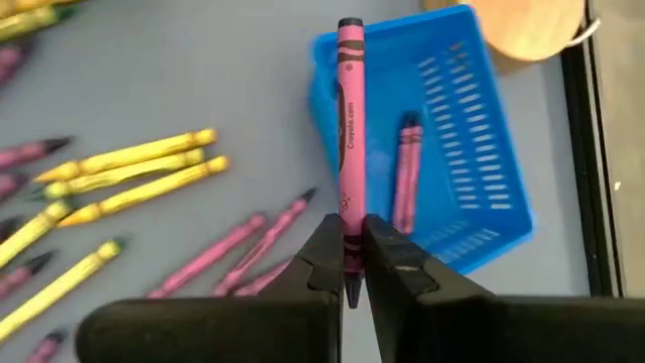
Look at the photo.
Comparing how far the blue tray at (455,131) and the spot at (155,235) are from the camera, the farther is the blue tray at (455,131).
For the spot at (627,227) versus the spot at (393,124), the deeper object is the spot at (627,227).
The z-distance from the camera to the spot at (435,167) is 9.9 in.
The nearer to the camera, of the spot at (170,34) and the spot at (536,287), is the spot at (170,34).
The distance from the camera to the spot at (291,179) is 8.6 in.
The real-world distance between the spot at (435,167) and the blue tray at (455,131) is approximately 1.2 in.
